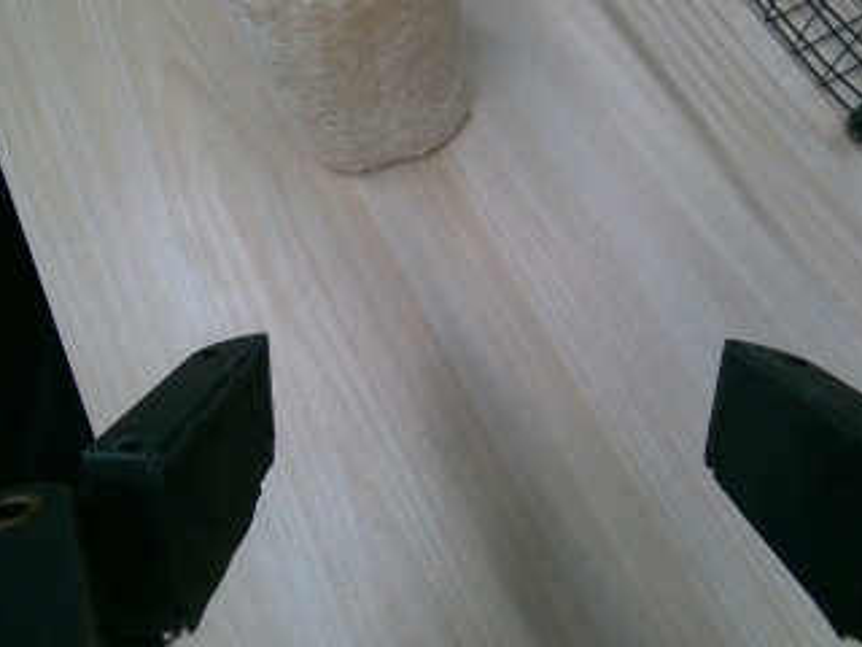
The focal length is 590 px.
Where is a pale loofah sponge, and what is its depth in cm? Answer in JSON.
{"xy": [359, 57], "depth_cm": 13.6}
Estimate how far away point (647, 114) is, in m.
0.18
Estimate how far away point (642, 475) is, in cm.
15.7
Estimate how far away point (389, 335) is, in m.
0.17
